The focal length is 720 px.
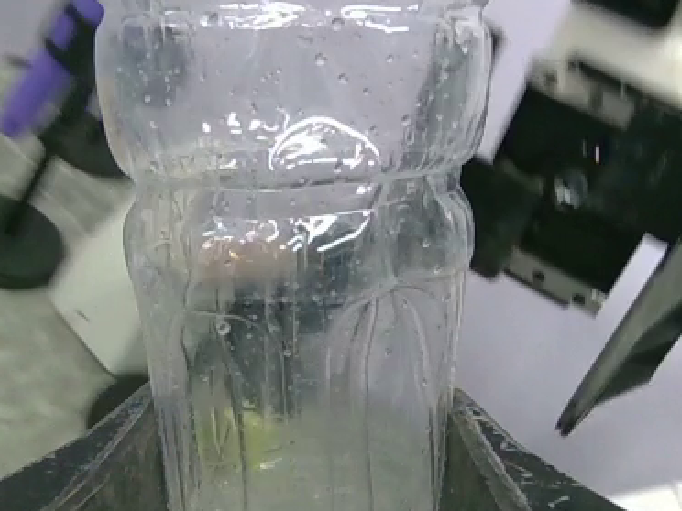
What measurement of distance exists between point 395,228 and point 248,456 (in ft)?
0.151

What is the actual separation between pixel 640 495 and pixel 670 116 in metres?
0.336

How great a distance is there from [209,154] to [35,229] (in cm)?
61.9

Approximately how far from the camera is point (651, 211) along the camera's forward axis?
28.3 cm

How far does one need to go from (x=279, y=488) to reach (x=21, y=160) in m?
0.730

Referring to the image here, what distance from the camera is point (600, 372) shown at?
0.244 metres

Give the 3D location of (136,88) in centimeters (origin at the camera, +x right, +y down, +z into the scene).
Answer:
(-3.0, -2.5, 10.9)

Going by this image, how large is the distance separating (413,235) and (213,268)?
1.28 inches

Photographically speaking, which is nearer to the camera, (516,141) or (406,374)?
(406,374)

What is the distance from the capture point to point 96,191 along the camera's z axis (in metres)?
0.802

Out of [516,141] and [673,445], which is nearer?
[516,141]

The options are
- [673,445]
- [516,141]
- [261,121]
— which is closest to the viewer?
[261,121]

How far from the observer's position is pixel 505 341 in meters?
0.797

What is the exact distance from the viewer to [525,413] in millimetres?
808

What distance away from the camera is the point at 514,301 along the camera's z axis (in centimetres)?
78.2

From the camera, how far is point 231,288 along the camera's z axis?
112mm

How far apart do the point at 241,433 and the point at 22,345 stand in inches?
20.81

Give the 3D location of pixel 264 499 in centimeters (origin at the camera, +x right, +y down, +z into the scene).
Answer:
(-1.3, 4.3, 12.2)

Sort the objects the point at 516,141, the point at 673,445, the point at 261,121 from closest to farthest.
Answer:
the point at 261,121
the point at 516,141
the point at 673,445

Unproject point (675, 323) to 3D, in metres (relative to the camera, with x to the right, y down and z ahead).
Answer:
(0.128, 0.026, 0.271)

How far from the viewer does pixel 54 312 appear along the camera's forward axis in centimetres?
63.3

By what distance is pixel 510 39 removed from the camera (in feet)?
2.415

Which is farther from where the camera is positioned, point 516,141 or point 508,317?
point 508,317
